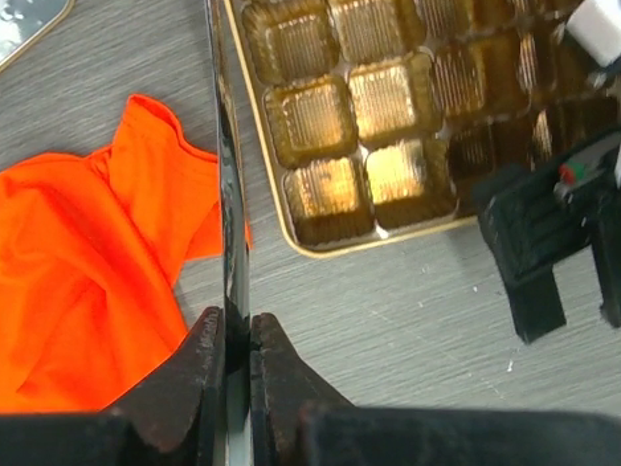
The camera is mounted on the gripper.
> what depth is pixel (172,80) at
About 0.339 m
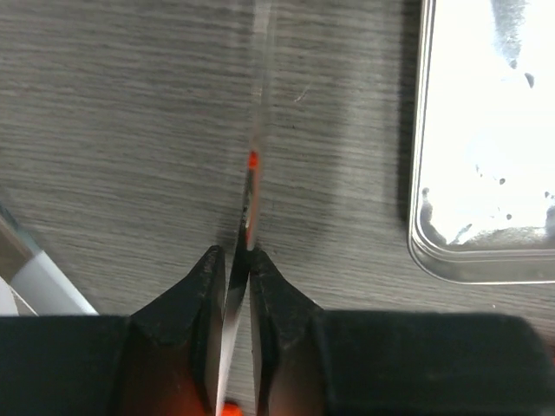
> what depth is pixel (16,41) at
About 0.113 m
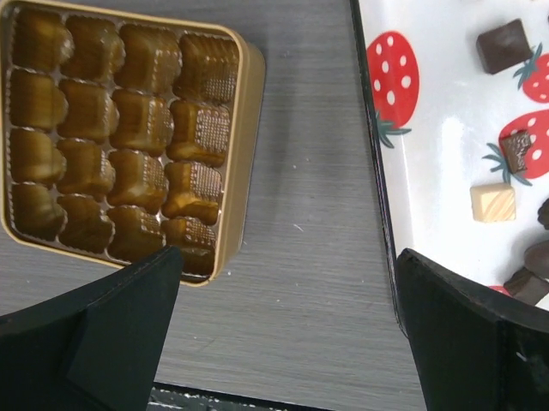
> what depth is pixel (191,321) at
About 0.353 m
